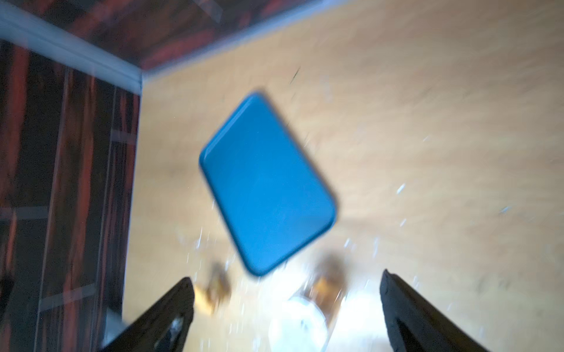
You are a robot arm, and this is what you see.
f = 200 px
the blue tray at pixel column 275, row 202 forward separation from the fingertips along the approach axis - 253 millimeters
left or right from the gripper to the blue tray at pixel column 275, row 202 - Left
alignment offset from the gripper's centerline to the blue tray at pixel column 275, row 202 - 22 millimeters to the left, 125 millimeters down
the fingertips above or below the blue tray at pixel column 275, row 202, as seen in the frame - Below
